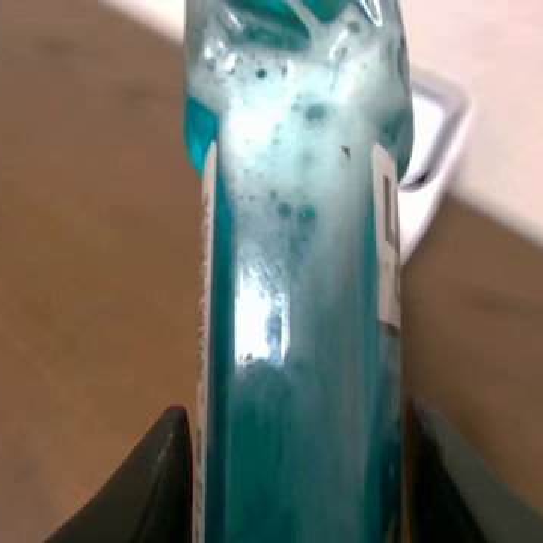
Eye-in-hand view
(1) Tell me the sideways distance I'd have to cover to line up with the blue mouthwash bottle. [cm] Answer in JSON. Positive means right.
Solution: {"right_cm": 0.2}
(2) Looking down the gripper's axis, how far ahead of the tips is the blue mouthwash bottle, in cm? Answer in JSON.
Solution: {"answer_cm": 1.3}
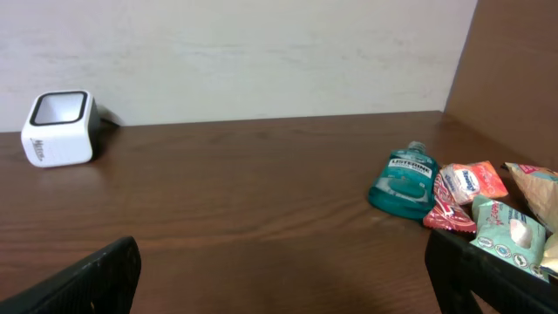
(3) Tell me the sideways distance I'd have to cover to line up with the blue mouthwash bottle. [cm] Answer in JSON. Use signs: + is right.
Solution: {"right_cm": 15.4}
(4) Looking down the gripper's axis, how far ahead of the tips is the blue mouthwash bottle, in cm? Answer in JSON.
Solution: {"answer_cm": 23.3}
